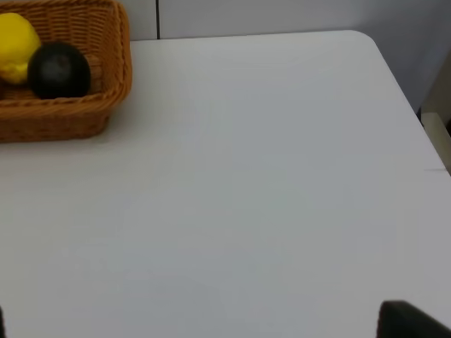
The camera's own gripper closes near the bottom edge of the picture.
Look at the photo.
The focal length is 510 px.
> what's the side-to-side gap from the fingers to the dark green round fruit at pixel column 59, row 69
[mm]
119mm to the left
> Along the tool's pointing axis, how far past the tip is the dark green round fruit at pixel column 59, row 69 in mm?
About 423mm
